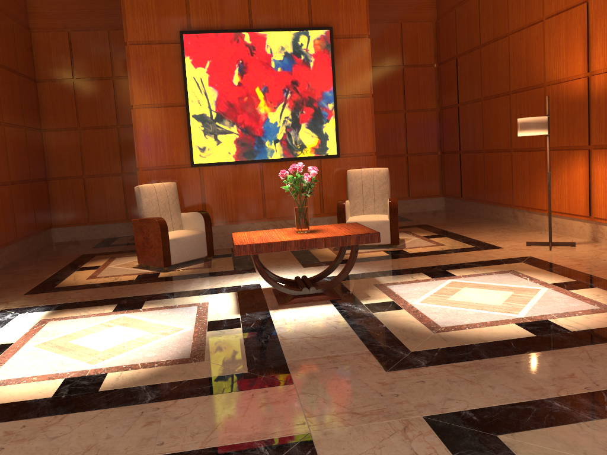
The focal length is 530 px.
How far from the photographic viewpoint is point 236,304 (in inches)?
171

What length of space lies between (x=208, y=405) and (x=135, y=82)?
5169 millimetres

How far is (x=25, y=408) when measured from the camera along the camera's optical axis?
2667 mm

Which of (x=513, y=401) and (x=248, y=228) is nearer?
(x=513, y=401)

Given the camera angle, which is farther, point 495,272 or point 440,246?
point 440,246

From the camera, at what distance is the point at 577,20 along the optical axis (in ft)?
19.3

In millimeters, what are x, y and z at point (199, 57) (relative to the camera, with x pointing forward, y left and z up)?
(6763, 1340, 1916)

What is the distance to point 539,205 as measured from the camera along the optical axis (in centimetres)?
687

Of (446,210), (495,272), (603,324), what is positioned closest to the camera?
(603,324)

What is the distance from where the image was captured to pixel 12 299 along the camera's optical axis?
197 inches

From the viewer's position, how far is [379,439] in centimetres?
217

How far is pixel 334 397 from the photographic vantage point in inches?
101

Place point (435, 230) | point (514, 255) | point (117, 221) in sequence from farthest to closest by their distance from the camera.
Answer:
point (117, 221) > point (435, 230) > point (514, 255)

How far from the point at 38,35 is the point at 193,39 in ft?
11.3

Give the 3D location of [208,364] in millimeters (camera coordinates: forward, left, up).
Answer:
(3096, 561, -929)

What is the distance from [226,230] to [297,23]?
292 centimetres

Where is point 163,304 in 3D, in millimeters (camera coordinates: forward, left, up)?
(4469, 1188, -837)

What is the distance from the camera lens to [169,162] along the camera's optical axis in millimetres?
6877

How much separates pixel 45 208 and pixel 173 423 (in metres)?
7.14

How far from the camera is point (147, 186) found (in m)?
6.24

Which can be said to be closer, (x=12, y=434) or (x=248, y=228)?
(x=12, y=434)

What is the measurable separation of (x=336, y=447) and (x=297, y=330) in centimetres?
146

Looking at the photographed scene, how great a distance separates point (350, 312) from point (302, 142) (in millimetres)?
3577
